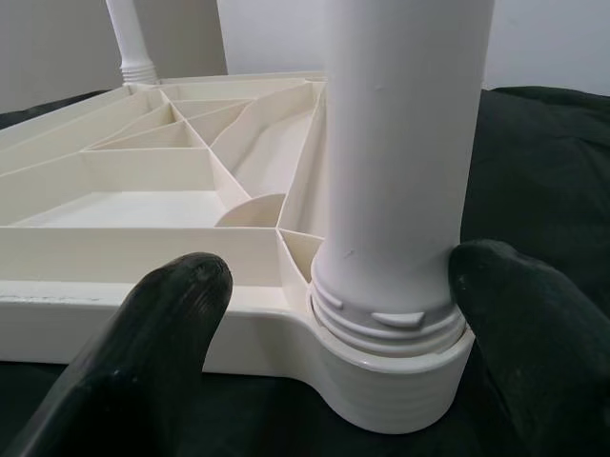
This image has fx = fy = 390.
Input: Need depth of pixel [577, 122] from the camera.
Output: Roughly 14.5 in.
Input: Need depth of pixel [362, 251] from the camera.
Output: Roughly 3.7 in.
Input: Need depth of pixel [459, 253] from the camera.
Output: Roughly 3.7 in.
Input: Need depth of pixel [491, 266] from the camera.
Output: Roughly 3.2 in.
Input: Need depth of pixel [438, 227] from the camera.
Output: Roughly 3.6 in.
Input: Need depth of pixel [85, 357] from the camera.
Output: Roughly 2.3 in.
